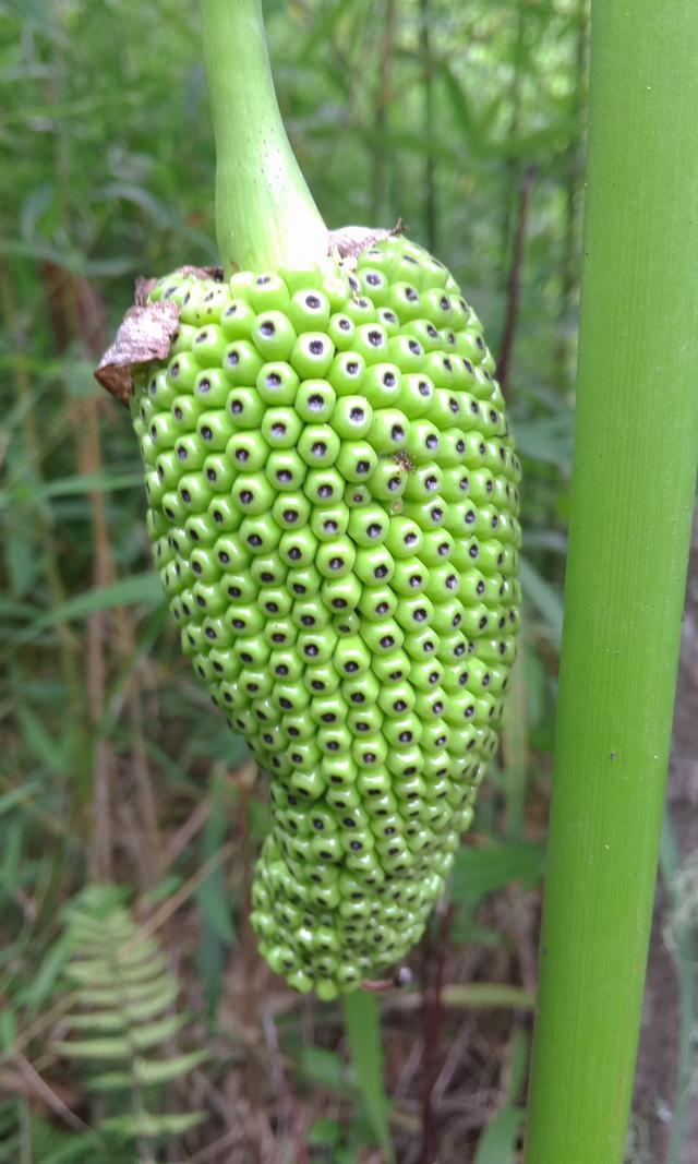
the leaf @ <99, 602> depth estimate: 618 mm
